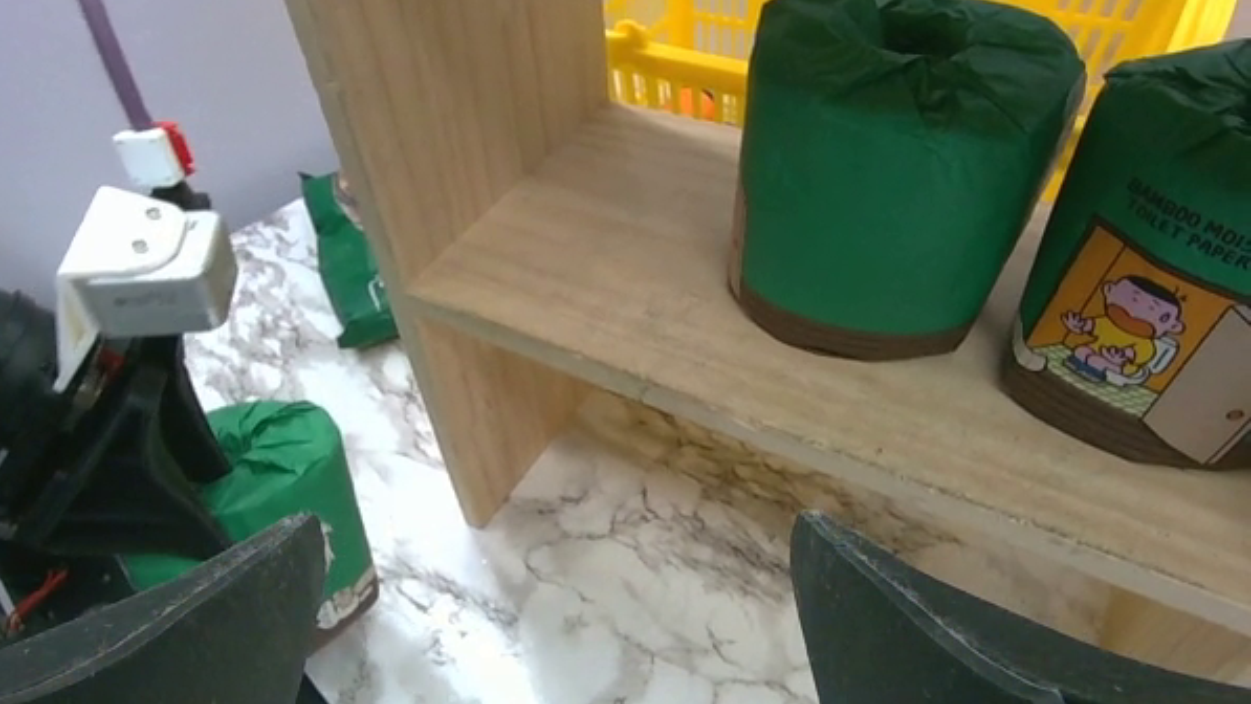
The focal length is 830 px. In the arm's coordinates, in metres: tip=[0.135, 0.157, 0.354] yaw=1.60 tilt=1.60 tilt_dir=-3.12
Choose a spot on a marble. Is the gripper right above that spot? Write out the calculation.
Marble: pixel (573, 679)
Going straight down, the gripper lands: below the picture
Error right in the picture ≈ -0.033 m
Error up in the picture ≈ 0.130 m
Picture right, in the arm's axes = (cos(yaw), sin(yaw)) = (cos(1.60), sin(1.60)) = (-0.029, 1.000)
Picture up, in the arm's axes = (-sin(yaw), cos(yaw)) = (-1.000, -0.029)
Move = error right × picture right + error up × picture up = -0.033 × (-0.029, 1.000) + 0.130 × (-1.000, -0.029) = (-0.129, -0.037) m
Target = tip + move = (0.135, 0.157) + (-0.129, -0.037) = (0.006, 0.120) m
Length of the move = √((-0.129)² + (-0.037)²) = 0.134 m
Lined up (within 0.02 m)? 0.134 ≥ 0.02, so no
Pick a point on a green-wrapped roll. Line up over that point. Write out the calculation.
Green-wrapped roll: pixel (912, 110)
Going straight down, the gripper lands: below the picture
Error right in the picture ≈ 0.111 m
Error up in the picture ≈ 0.162 m
Picture right, in the arm's axes = (cos(yaw), sin(yaw)) = (cos(1.60), sin(1.60)) = (-0.029, 1.000)
Picture up, in the arm's axes = (-sin(yaw), cos(yaw)) = (-1.000, -0.029)
Move = error right × picture right + error up × picture up = 0.111 × (-0.029, 1.000) + 0.162 × (-1.000, -0.029) = (-0.165, 0.106) m
Target = tip + move = (0.135, 0.157) + (-0.165, 0.106) = (-0.030, 0.263) m
Length of the move = √((-0.165)² + 0.106²) = 0.196 m
Lined up to begin with (within 0.02 m)? 0.196 ≥ 0.02, so no
